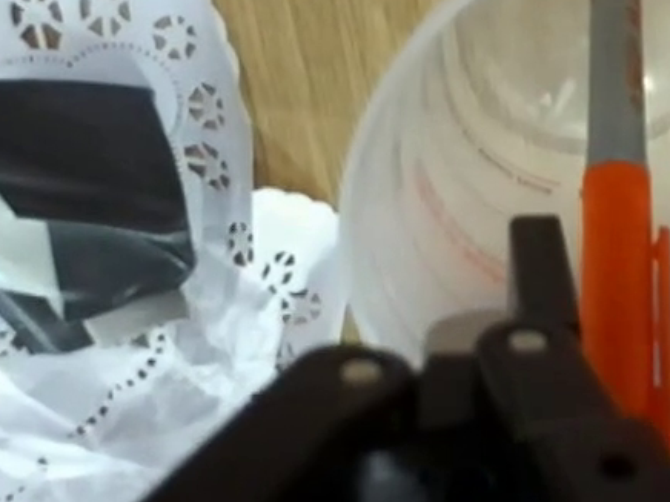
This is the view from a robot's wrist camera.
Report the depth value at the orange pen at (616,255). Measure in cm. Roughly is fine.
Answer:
18 cm.
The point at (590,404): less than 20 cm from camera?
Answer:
Yep.
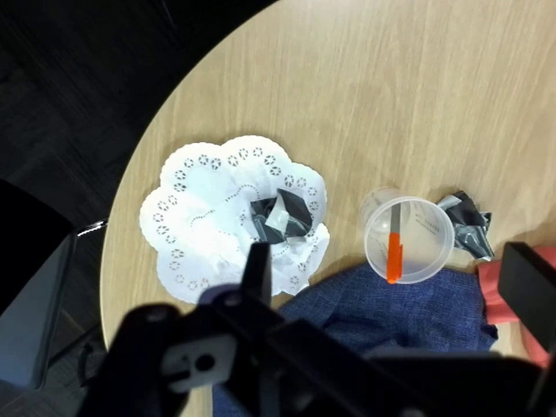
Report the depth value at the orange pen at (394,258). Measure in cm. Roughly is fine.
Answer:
44 cm.
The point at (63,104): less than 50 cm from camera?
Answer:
Nope.
